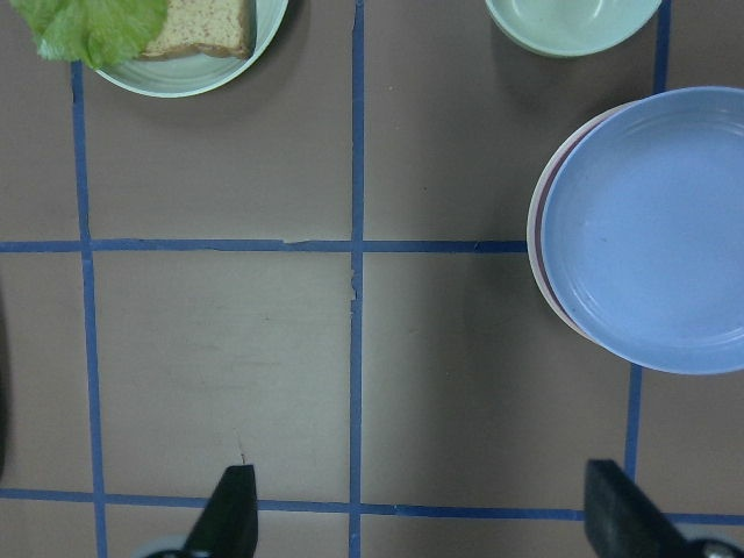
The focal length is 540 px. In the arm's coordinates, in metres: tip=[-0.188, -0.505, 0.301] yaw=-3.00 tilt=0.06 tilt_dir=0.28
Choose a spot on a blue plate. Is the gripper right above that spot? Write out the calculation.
Blue plate: pixel (644, 214)
Going straight down, the gripper lands at: (412, 305)
Error right in the image ≈ 0.189 m
Error up in the image ≈ 0.076 m
Image right, in the arm's axes = (cos(yaw), sin(yaw)) = (cos(-3.00), sin(-3.00)) = (-0.990, -0.141)
Image up, in the arm's axes = (-sin(yaw), cos(yaw)) = (0.141, -0.990)
Move = error right · image right + error up · image up = 0.189 · (-0.990, -0.141) + 0.076 · (0.141, -0.990) = (-0.176, -0.102) m
New position = tip + move = (-0.188, -0.505) + (-0.176, -0.102) = (-0.364, -0.607) m
Distance to move = √((-0.176)² + (-0.102)²) = 0.203 m
Lined up (within 0.02 m)? 0.203 ≥ 0.02, so no
